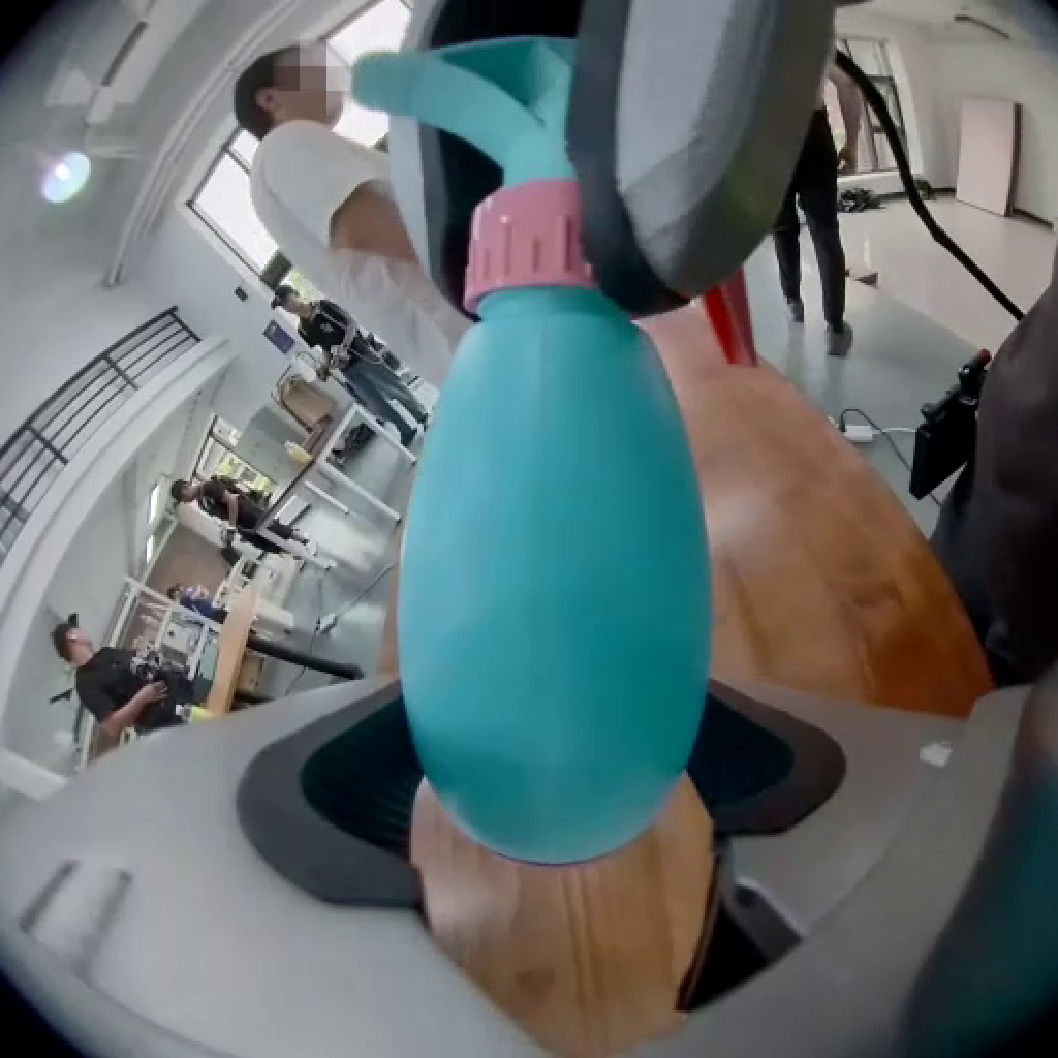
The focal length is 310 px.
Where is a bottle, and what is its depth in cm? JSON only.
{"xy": [552, 561], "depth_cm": 4.6}
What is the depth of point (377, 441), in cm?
359.7
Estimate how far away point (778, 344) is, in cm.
133.8
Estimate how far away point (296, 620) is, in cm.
232.4
